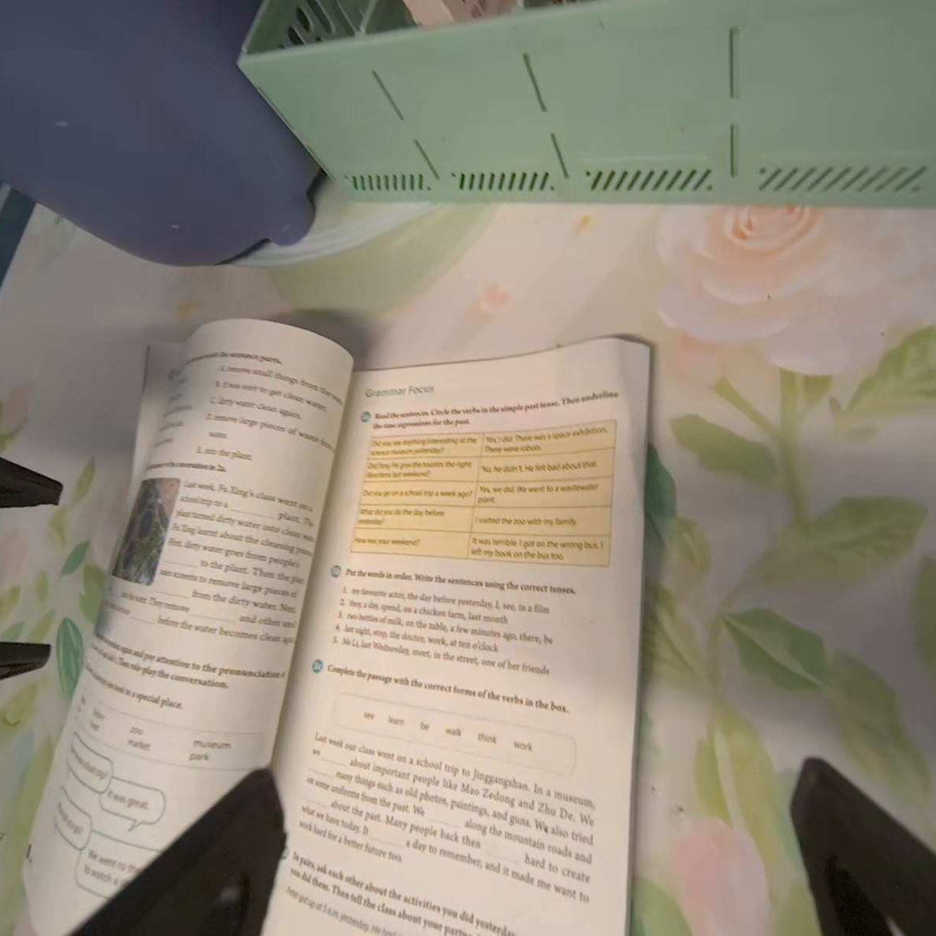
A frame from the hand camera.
Question: Do I correct left or right to get aligned with the mint green file organiser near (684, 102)?
A. right
B. left
Answer: A

Question: How far ahead of your fingertips is the mint green file organiser, counting only the way the gripper faces?
A. 18.8 cm
B. 12.9 cm
C. 40.0 cm
D. 27.4 cm
Answer: A

Question: My hand camera: how far up or down to the mint green file organiser from my aim?
A. down: 12.0 cm
B. up: 12.0 cm
Answer: B

